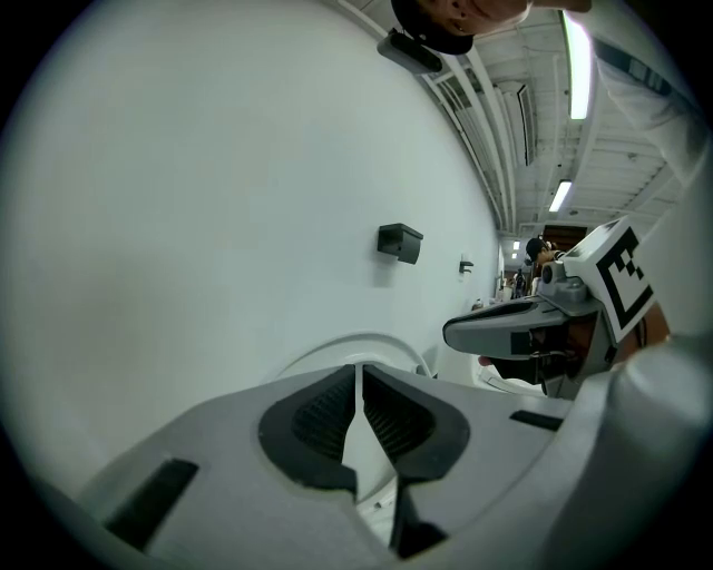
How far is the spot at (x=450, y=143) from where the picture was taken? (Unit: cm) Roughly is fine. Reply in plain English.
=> That's 113 cm.
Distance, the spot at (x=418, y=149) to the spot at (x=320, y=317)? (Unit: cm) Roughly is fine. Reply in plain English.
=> About 103 cm, straight-line.
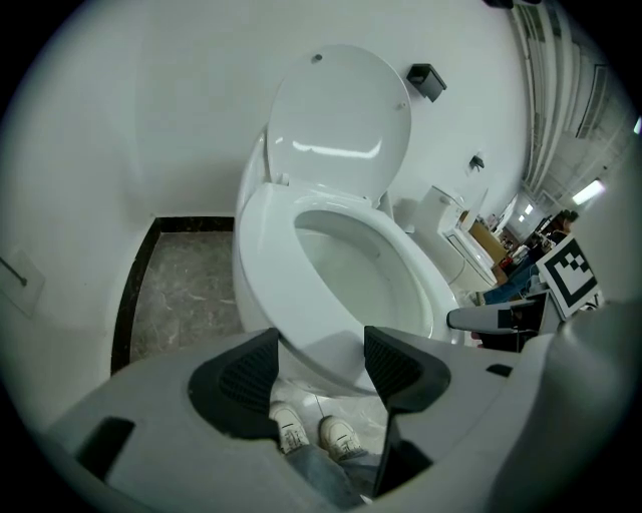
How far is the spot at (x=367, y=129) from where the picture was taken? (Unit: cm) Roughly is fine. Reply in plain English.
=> That's 31 cm.
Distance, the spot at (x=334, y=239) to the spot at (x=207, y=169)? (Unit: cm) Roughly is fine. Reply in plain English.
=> About 60 cm, straight-line.
